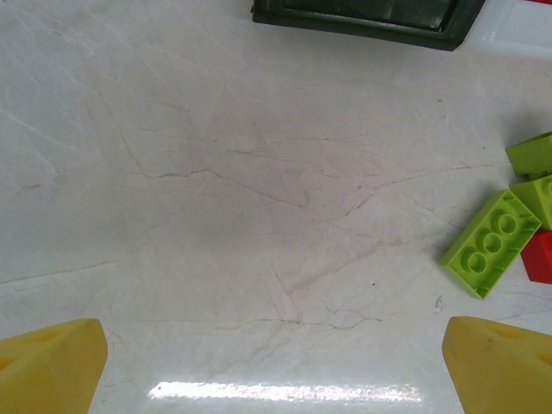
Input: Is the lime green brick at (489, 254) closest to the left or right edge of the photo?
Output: Right
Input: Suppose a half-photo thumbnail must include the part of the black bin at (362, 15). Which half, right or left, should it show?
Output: Right
